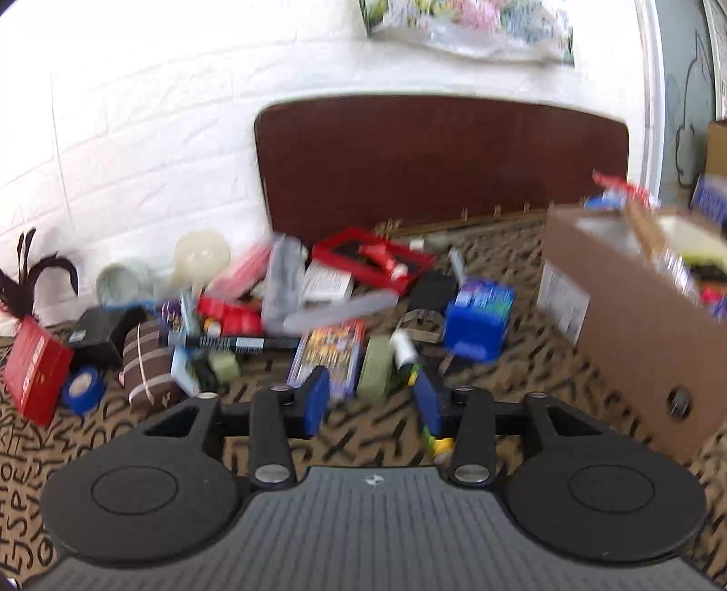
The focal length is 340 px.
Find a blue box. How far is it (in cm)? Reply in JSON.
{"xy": [477, 315], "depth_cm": 26.1}
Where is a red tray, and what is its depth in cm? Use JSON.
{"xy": [370, 259], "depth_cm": 40.8}
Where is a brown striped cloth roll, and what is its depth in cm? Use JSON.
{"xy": [143, 363], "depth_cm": 23.7}
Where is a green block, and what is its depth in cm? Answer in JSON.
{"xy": [375, 367], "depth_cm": 26.2}
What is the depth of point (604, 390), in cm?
23.3
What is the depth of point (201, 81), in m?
0.321
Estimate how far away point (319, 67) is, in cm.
36.7
